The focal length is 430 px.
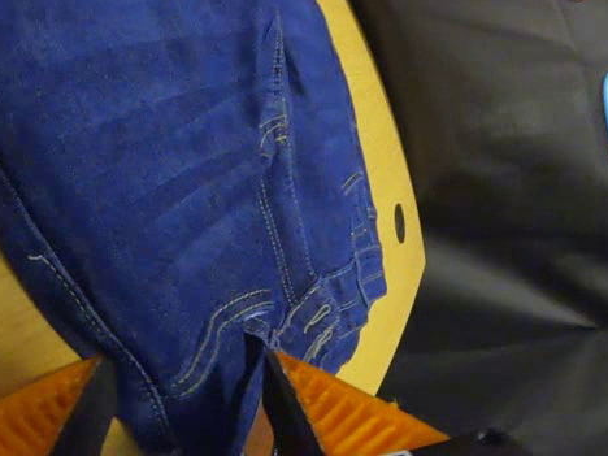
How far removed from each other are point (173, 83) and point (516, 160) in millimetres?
571

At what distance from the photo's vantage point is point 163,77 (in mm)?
154

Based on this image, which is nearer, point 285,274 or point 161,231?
point 161,231

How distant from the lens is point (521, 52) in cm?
48.1

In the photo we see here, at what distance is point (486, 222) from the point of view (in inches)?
26.10

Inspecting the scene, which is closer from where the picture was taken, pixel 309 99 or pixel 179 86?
pixel 179 86

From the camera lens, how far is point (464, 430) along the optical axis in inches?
24.82

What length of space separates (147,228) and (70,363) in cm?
6.1

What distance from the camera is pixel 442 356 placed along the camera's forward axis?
793 mm

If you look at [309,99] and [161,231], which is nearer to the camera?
[161,231]

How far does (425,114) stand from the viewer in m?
0.60

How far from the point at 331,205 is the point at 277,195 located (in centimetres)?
7.7

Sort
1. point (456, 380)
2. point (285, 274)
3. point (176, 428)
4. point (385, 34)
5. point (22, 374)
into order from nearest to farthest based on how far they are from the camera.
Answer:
point (22, 374) → point (176, 428) → point (285, 274) → point (385, 34) → point (456, 380)

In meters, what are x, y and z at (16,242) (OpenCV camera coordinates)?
(-0.082, 0.007, 0.100)

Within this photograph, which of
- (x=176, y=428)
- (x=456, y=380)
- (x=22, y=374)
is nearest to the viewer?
(x=22, y=374)

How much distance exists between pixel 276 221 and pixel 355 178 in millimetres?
147

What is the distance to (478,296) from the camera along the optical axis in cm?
75.7

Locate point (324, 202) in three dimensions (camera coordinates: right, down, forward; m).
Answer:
(0.014, -0.019, 0.279)

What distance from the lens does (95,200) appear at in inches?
4.72

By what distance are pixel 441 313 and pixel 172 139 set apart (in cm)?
78.4

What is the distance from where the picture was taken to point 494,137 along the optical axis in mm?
571

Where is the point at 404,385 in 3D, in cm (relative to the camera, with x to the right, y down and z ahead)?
(22.0, 35.1, 76.4)

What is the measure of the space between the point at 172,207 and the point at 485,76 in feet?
1.77
